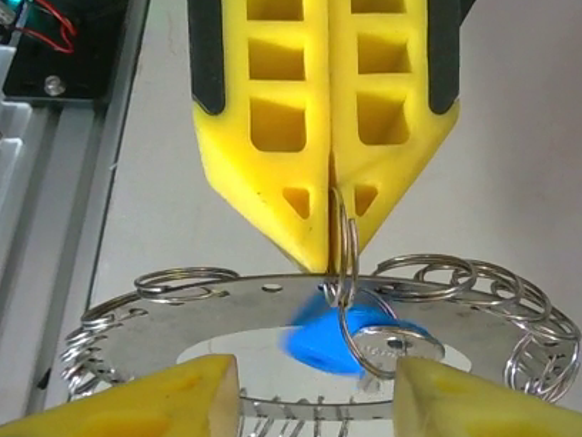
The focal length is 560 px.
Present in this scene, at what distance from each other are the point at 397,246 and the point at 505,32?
0.223 metres

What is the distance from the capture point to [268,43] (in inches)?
4.01

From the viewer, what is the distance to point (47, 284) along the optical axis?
321mm

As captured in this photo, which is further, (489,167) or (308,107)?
(489,167)

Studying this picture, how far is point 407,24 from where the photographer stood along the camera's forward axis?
104mm

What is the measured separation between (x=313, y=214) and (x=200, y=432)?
4.6 centimetres

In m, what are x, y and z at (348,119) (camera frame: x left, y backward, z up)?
(-0.011, -0.104, 0.019)

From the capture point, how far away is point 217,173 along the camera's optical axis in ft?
0.349

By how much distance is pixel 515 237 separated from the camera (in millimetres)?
351

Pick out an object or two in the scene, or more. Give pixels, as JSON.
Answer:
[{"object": "keyring", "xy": [214, 332]}, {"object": "blue tag", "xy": [328, 342]}]

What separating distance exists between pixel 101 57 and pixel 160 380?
1.159 ft

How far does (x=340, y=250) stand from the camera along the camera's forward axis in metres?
0.105

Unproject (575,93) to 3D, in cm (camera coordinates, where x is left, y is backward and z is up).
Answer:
(-21.7, -41.3, 9.5)

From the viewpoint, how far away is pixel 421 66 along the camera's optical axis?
104 mm

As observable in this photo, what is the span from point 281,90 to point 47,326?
259 mm

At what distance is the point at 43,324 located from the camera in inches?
12.24

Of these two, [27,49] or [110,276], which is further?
[27,49]

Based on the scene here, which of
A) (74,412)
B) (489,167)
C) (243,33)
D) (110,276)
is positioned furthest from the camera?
(489,167)
